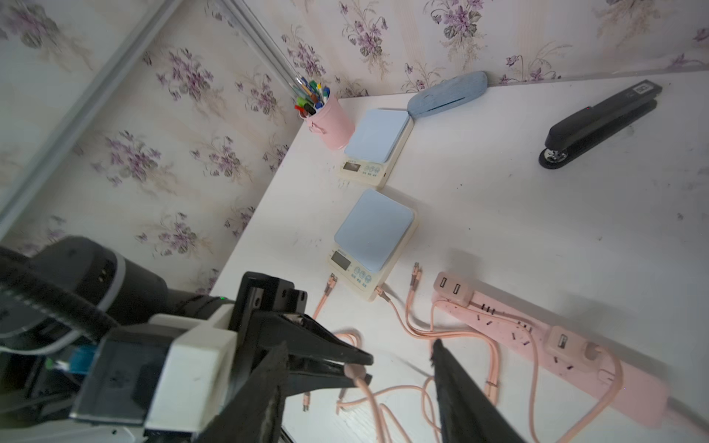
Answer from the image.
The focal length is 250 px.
Input: Along the gripper's forward direction, how far do the fingertips have left to the pink power strip?
Output: Around 88 millimeters to go.
Input: Current distance from fingertips to the electronic scale at (372, 236)?
Output: Close to 361 millimeters.
Input: In the left-right direction, how far is the pink power strip from the fingers?
Output: It comes to 287 millimeters right.
Input: Up-down offset from the TCP line to the pink power strip, per the wrist camera?
Output: It's 178 millimeters down.
